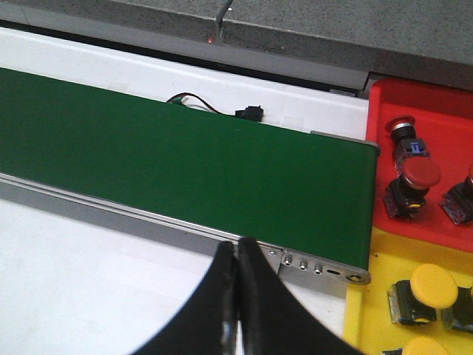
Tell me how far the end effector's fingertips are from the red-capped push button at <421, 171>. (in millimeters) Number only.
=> 326
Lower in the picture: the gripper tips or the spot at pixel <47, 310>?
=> the spot at pixel <47, 310>
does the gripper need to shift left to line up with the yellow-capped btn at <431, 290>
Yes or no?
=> no
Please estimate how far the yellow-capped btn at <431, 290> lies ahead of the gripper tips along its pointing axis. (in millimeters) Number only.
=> 156
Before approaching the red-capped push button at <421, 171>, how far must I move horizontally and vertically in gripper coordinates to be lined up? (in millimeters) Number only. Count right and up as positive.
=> 189, -65
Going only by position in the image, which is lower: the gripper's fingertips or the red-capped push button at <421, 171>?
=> the gripper's fingertips
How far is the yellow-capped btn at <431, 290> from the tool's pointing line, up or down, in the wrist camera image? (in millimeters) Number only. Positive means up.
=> -132
